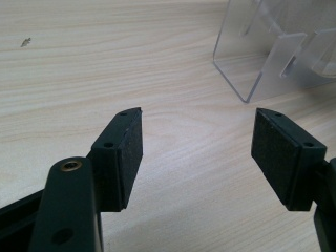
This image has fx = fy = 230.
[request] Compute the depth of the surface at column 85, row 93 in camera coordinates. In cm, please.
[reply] ~19.4 cm
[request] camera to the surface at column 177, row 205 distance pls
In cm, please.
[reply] ~14.2 cm
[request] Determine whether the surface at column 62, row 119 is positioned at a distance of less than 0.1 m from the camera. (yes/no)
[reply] no
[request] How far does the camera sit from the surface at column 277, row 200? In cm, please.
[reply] ~15.0 cm
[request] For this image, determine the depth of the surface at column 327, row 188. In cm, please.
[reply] ~6.7 cm
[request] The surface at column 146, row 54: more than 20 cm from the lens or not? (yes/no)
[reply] yes
